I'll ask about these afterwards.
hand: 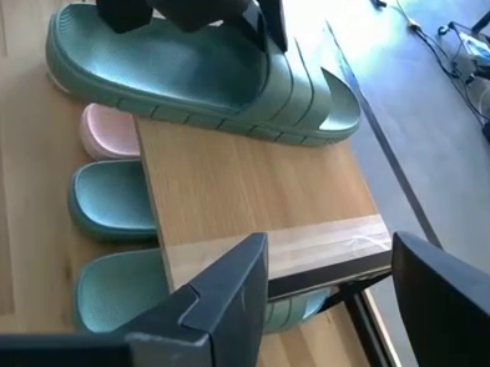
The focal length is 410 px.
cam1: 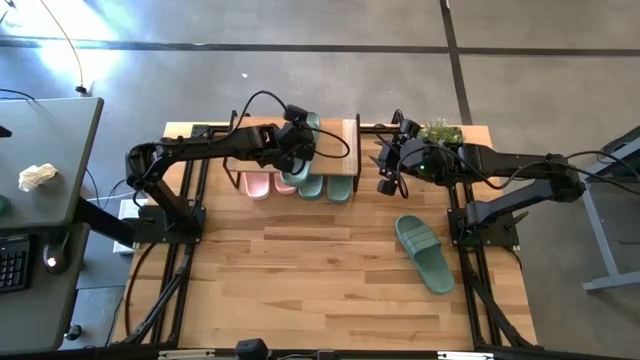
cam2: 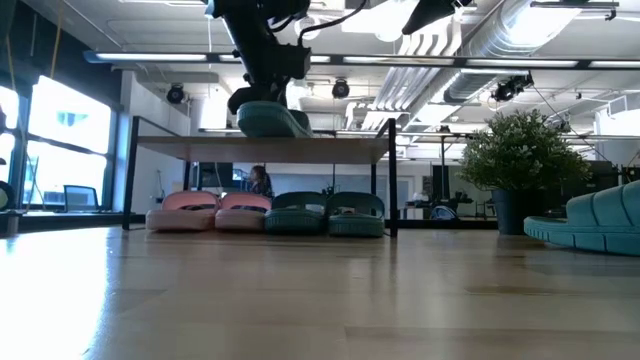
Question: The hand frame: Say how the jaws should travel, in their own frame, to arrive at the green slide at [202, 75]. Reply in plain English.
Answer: Should be 8.5 centimetres left, 2.1 centimetres up and 22.9 centimetres forward.

